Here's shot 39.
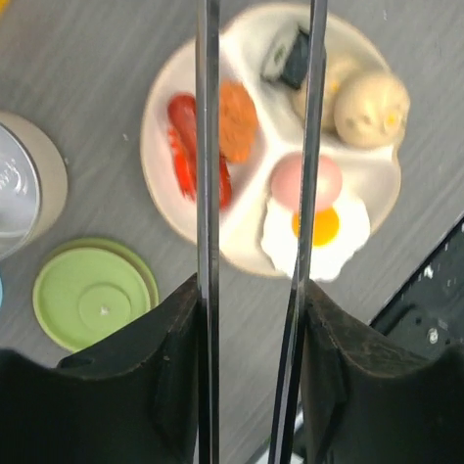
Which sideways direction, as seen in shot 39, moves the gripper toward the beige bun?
Right
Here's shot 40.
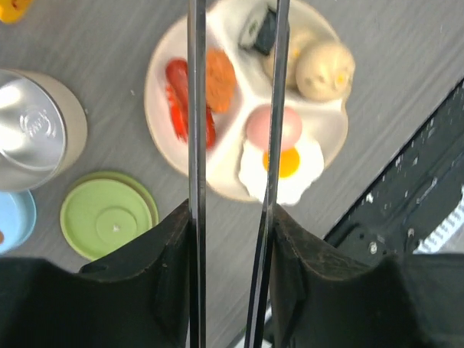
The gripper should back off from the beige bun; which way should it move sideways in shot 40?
Left
